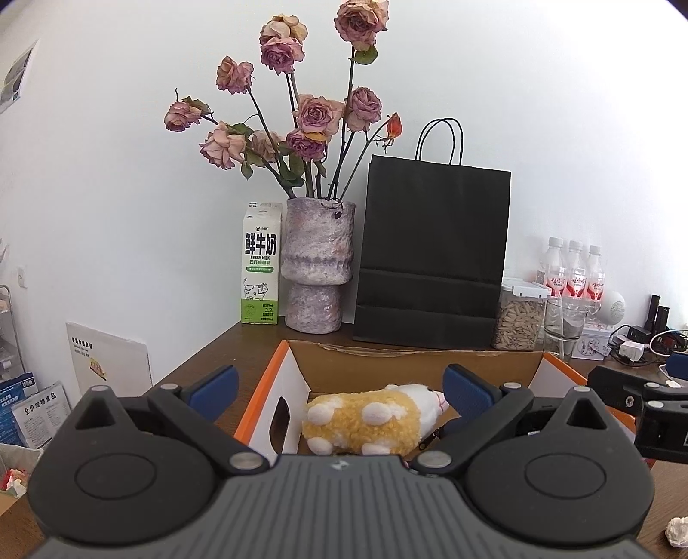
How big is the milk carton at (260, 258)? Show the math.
Physical span ≈ 22.9 cm
Edges: (258, 323), (262, 202)
Span in pixels = √((262 − 258)² + (323 − 202)²) = 121 px
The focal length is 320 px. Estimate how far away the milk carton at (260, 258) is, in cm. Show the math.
Depth = focal length × physical span / span in pixels = 320 × 22.9 / 121 = 60.6 cm
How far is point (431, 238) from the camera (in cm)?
52.3
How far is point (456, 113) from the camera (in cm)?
56.8
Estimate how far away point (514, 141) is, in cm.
56.1
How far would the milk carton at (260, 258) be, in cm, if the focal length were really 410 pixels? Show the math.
Depth = focal length × physical span / span in pixels = 410 × 22.9 / 121 = 77.6 cm
